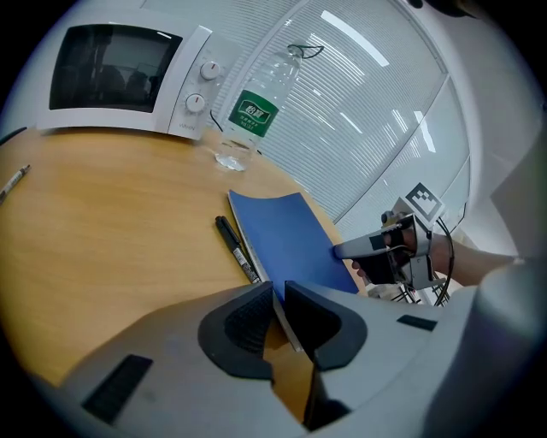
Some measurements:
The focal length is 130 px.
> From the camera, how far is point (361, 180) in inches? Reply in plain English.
Point (361, 180) appears at a camera distance of 31.2 in.
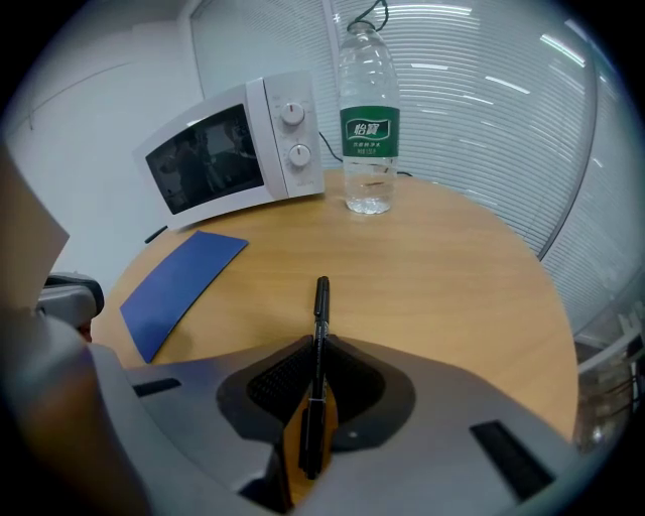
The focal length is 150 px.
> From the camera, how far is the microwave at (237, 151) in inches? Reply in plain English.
The microwave at (237, 151) appears at a camera distance of 9.2 in.
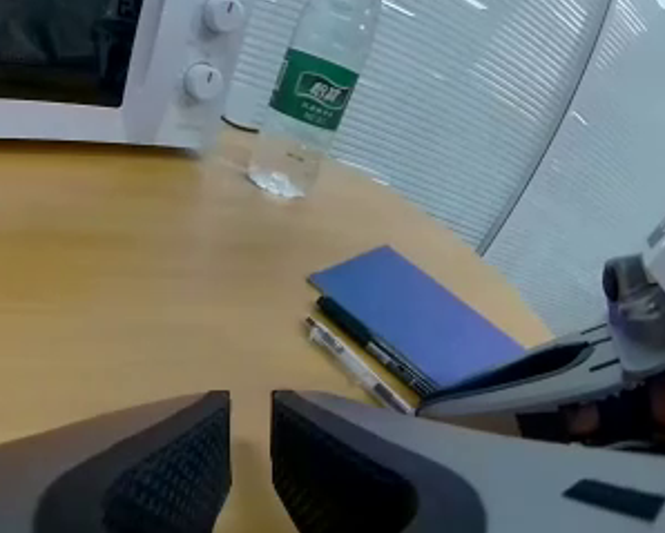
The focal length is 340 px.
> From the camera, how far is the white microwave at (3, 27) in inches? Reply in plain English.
The white microwave at (3, 27) appears at a camera distance of 5.8 in.
